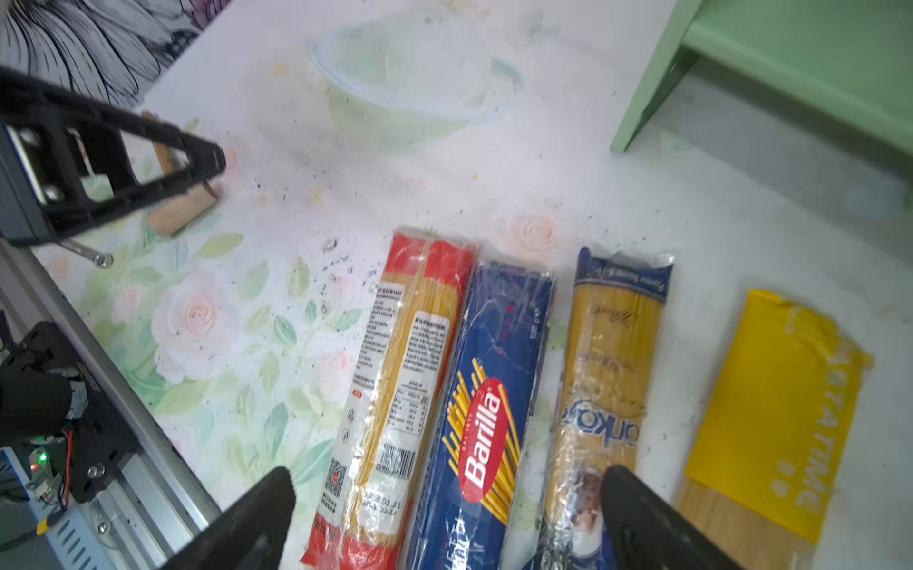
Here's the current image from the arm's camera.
* **the yellow pack @ [771, 394] from gripper fingertips:** 26.9 cm
* **gripper tip distance to the dark blue pack @ [486, 394]:** 15.4 cm
